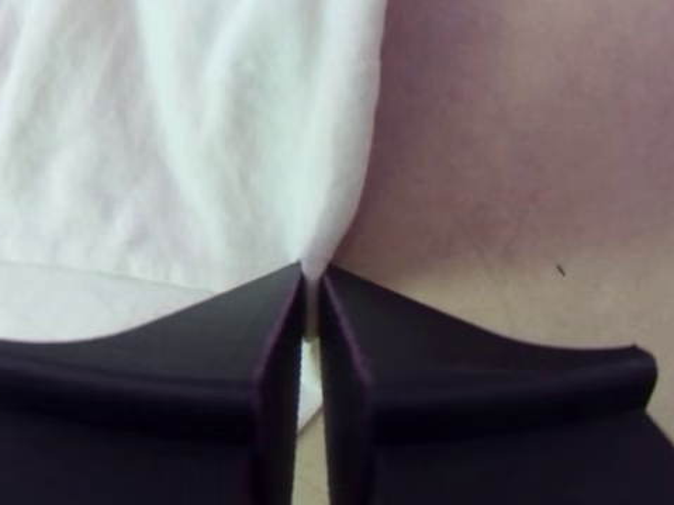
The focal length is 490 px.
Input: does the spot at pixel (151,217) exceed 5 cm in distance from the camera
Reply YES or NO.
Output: YES
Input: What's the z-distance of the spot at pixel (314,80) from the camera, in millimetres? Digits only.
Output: 100
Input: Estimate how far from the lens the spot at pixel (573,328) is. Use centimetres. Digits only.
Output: 11.9
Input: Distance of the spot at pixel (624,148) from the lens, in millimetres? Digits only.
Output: 103
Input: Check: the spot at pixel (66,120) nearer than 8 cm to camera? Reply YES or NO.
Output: NO
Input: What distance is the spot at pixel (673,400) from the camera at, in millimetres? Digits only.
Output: 124
